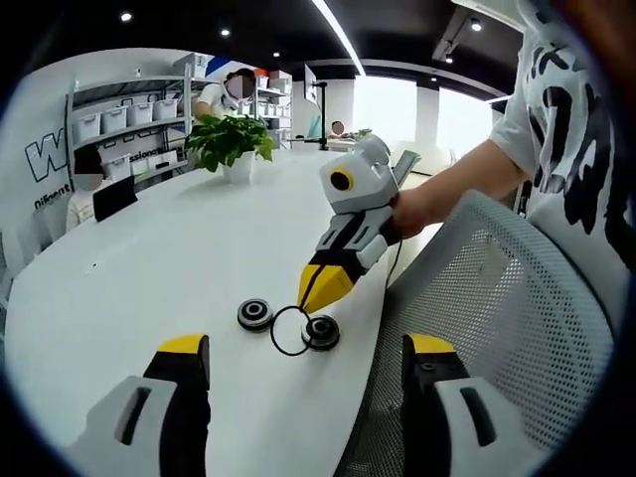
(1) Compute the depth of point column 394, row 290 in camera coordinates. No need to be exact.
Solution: 0.29 m
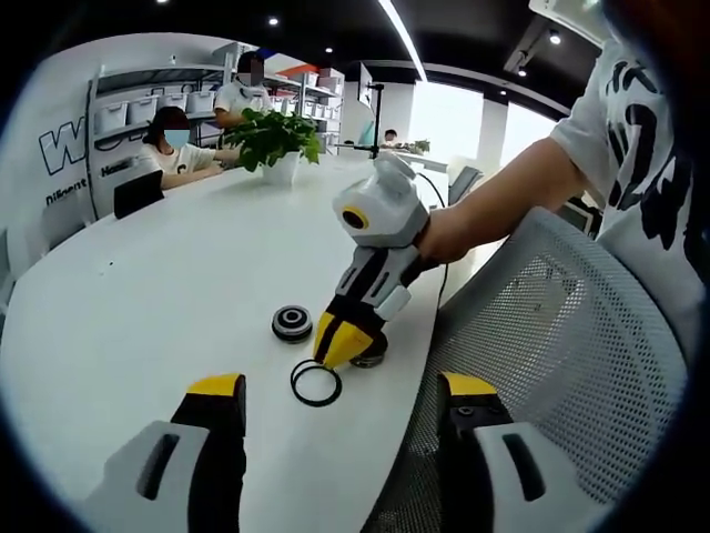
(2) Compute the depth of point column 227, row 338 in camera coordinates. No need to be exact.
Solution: 0.23 m
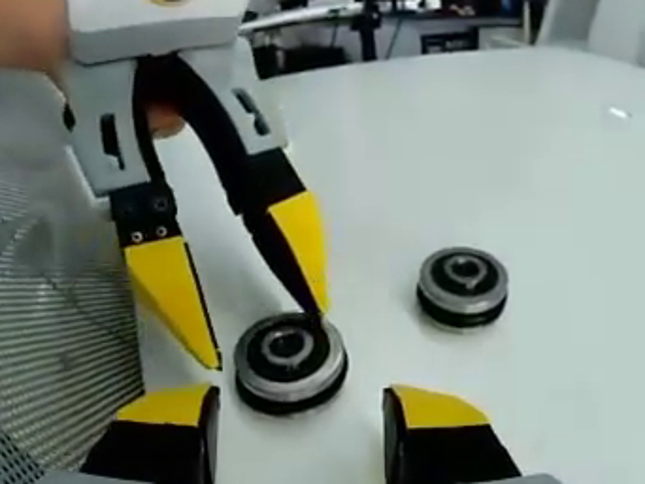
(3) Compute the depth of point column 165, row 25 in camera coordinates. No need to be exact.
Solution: 0.13 m
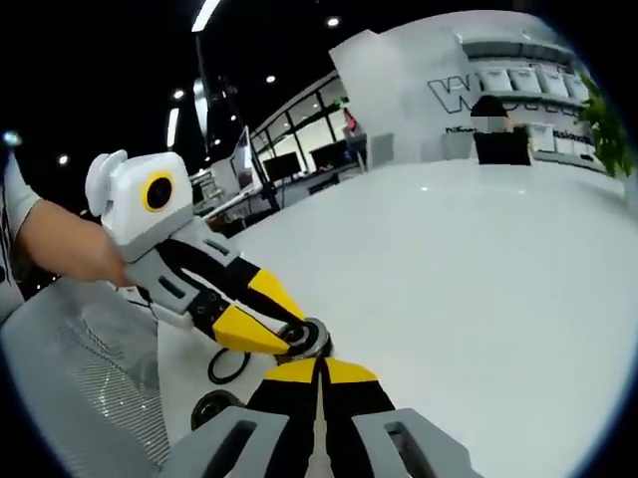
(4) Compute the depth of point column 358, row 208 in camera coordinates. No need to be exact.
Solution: 0.46 m
